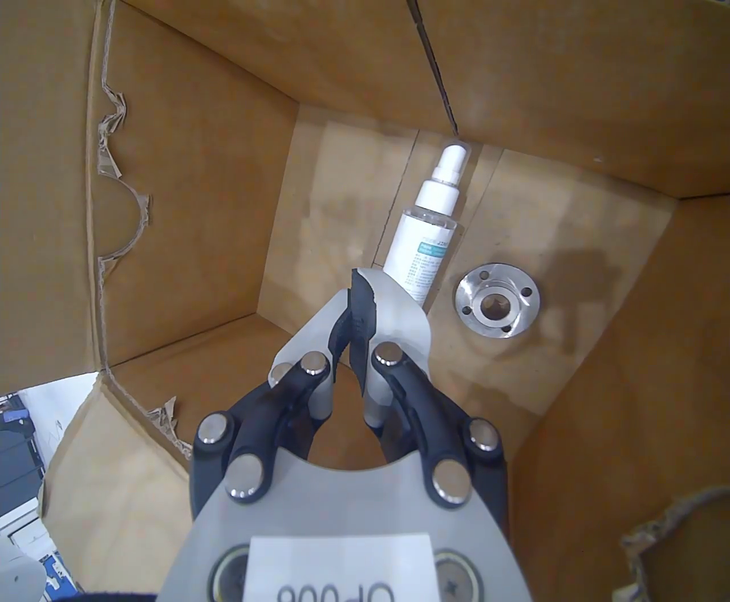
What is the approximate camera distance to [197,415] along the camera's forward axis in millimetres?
176

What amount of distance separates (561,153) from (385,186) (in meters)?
0.121

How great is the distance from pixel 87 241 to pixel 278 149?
161mm

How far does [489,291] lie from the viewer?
0.614 ft

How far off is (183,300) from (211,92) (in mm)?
155

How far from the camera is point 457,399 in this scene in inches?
9.14

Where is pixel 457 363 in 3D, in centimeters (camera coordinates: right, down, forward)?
(8.4, 6.0, 22.6)

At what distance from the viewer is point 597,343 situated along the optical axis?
6.98 inches

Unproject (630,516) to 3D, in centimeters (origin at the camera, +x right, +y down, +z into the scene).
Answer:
(10.8, 8.8, 9.2)

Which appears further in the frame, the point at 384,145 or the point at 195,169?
the point at 384,145

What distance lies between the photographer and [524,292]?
0.616ft

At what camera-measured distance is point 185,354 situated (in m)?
0.219

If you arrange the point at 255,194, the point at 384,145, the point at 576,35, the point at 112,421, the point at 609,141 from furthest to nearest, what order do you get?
the point at 255,194
the point at 384,145
the point at 112,421
the point at 609,141
the point at 576,35

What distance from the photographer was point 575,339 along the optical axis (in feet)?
0.604

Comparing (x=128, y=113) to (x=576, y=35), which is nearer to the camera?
(x=576, y=35)

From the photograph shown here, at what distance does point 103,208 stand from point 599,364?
31.6cm

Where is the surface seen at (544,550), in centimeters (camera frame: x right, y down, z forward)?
(9.9, 13.5, 12.8)

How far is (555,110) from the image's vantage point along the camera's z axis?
0.113m

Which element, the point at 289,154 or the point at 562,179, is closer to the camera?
the point at 562,179

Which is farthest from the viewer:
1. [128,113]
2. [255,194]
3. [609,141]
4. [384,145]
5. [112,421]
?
[255,194]

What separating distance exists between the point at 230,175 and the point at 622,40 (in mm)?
229

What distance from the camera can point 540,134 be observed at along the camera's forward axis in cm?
14.1

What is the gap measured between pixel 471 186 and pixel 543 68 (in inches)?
4.22
